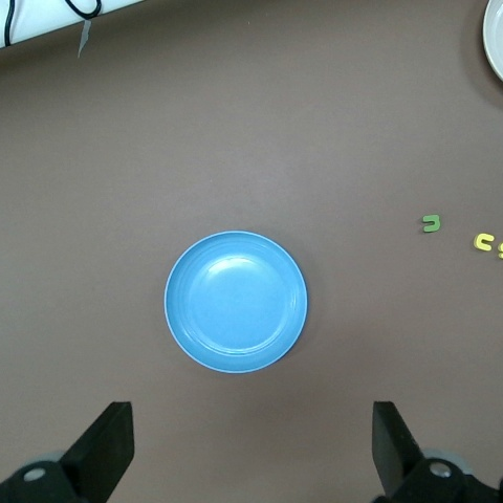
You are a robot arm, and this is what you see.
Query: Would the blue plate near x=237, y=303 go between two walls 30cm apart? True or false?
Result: True.
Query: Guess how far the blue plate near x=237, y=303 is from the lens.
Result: 58.0cm.
